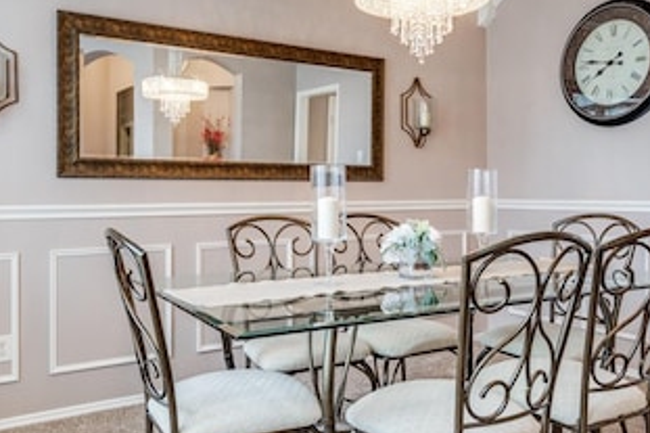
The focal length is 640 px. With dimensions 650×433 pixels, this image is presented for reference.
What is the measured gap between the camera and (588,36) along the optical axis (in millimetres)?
3724

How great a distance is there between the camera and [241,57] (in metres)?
3.50

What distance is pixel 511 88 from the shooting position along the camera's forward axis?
426 centimetres

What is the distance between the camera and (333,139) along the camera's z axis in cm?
385

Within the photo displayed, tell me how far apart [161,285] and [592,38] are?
2879mm

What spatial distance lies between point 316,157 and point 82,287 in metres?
1.47

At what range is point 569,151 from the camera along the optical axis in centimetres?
392

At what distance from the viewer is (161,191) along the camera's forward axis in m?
3.31

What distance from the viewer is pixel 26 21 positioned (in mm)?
2926

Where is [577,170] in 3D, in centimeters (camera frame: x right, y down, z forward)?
(156, -29, 387)

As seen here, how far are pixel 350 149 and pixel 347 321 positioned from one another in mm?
2369

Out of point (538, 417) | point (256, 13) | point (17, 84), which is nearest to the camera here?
point (538, 417)

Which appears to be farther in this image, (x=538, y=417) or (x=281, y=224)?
(x=281, y=224)

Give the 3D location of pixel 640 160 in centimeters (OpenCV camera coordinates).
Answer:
(178, -32, 353)

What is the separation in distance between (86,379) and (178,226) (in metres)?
0.85

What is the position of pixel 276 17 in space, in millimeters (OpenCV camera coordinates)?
(-271, -1139, 3627)

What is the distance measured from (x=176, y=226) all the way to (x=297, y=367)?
4.16 ft

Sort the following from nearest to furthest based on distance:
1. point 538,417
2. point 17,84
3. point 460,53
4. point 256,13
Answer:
1. point 538,417
2. point 17,84
3. point 256,13
4. point 460,53

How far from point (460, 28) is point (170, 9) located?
2.00 metres

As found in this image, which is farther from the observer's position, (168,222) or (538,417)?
(168,222)

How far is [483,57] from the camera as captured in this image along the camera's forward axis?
4423mm

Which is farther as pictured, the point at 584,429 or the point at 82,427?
the point at 82,427

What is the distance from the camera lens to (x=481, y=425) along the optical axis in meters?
1.61
